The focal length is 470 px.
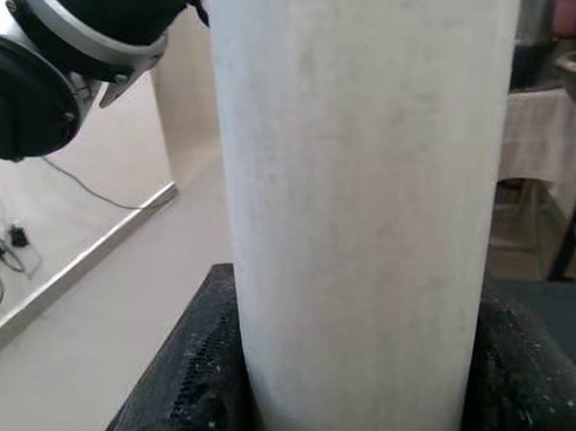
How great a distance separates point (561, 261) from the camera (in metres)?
0.886

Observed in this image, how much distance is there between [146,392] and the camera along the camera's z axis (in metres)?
0.061

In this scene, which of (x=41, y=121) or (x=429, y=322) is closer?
(x=429, y=322)

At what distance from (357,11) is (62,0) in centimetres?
22.9

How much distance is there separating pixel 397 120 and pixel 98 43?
8.98 inches

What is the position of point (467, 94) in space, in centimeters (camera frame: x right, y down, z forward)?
(2.0, -1.4, 5.2)

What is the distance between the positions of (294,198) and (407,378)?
0.026 metres

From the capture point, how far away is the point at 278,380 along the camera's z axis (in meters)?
0.061

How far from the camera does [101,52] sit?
0.796ft

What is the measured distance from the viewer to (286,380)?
0.060m

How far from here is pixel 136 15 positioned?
0.235 metres

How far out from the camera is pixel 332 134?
0.170 ft

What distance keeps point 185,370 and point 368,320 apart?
0.025 m

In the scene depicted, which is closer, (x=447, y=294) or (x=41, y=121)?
(x=447, y=294)

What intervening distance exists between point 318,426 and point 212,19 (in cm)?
5.3

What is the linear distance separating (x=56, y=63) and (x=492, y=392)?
25.5 cm

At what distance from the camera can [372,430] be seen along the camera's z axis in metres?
0.060

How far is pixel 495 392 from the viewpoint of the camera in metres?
0.061

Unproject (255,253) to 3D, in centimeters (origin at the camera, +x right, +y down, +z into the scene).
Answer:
(-0.4, 0.5, 5.8)

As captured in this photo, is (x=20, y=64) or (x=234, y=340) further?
(x=20, y=64)

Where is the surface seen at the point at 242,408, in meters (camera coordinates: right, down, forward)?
(-0.006, 0.027, 0.066)
